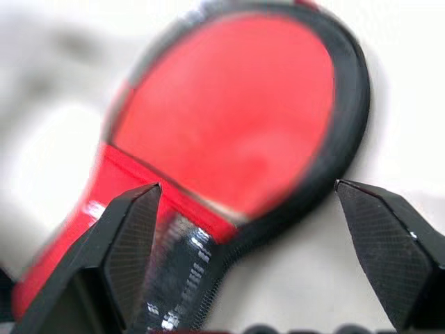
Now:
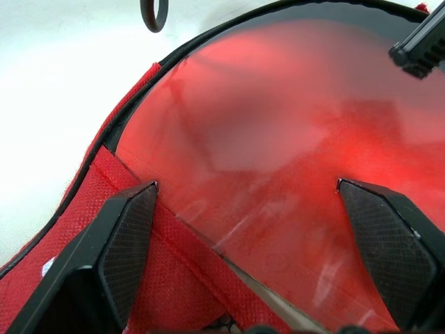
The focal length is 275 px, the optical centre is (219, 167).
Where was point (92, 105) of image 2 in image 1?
[100, 127]
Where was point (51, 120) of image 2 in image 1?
[80, 141]
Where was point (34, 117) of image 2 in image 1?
[71, 142]
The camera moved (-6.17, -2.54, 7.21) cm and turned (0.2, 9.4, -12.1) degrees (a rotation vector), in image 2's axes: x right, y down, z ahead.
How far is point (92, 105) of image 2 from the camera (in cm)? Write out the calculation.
Match in image 1: (100, 127)
Lens distortion: small
Corrected for the turn = (100, 127) rotated by (-0.2, -9.4, 12.1) degrees = (55, 93)
Shift in x = 55 - 92 = -37 px
Pixels from centre = 55 - 219 = -164 px
Depth = (focal length * move right - pixels from centre * move ahead) / shift = (275 * (-6.17) - (-164) * 7.21) / (-37) = (-1696.75 - (-1182.44)) / (-37) = -514.31 / (-37) = 13.9 cm
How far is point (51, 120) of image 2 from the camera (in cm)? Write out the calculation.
Match in image 1: (80, 141)
Lens distortion: small
Corrected for the turn = (80, 141) rotated by (-0.2, -9.4, 12.1) degrees = (28, 103)
Shift in x = 28 - 51 = -23 px
Pixels from centre = 28 - 219 = -191 px
Depth = (focal length * move right - pixels from centre * move ahead) / shift = (275 * (-6.17) - (-191) * 7.21) / (-23) = (-1696.75 - (-1377.11)) / (-23) = -319.64 / (-23) = 13.9 cm
